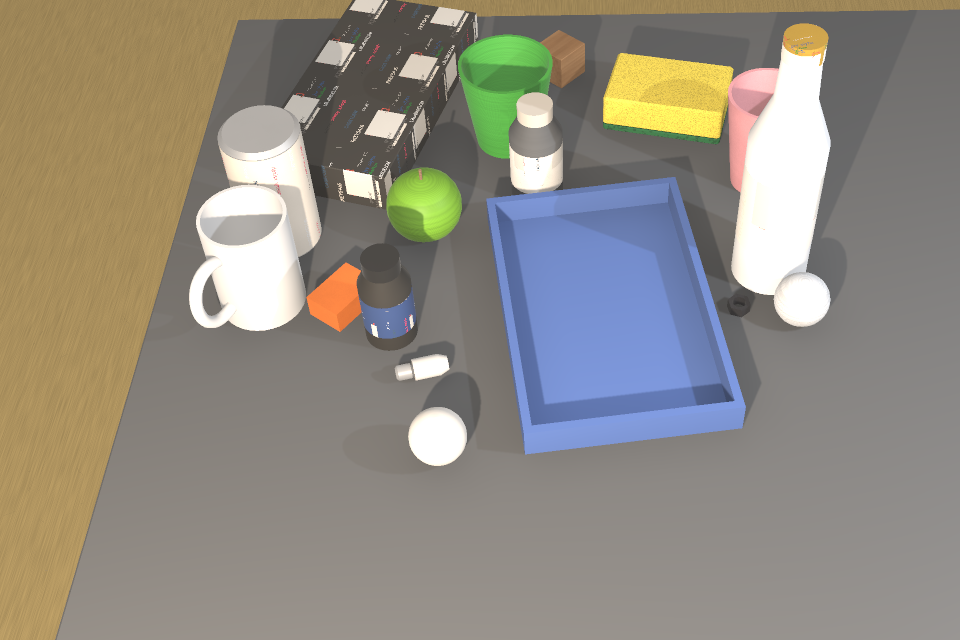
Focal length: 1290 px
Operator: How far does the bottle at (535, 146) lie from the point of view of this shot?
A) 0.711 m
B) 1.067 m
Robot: B
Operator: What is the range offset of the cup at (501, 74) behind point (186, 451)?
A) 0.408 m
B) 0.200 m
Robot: B
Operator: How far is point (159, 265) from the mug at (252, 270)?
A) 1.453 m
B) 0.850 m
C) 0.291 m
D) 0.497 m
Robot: A
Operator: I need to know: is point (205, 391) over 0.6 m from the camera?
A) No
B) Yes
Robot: B
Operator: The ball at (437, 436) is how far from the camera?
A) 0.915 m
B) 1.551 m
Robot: A
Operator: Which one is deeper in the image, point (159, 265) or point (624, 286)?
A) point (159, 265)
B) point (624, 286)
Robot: A
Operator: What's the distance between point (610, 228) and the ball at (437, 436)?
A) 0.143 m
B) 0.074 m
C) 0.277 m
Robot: C
